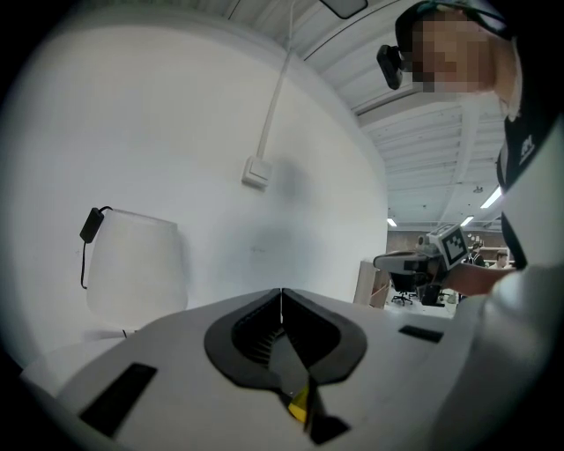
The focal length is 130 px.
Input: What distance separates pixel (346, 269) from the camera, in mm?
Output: Approximately 867 millimeters.
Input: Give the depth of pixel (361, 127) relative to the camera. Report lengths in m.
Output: Approximately 1.126 meters.
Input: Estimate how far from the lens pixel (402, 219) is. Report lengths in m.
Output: Approximately 4.041 meters.
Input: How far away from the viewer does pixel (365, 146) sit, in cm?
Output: Approximately 119.6 centimeters.
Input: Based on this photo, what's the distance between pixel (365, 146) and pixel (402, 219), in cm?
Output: Approximately 474.9 centimeters.
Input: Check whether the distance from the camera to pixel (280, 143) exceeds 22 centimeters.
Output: Yes.
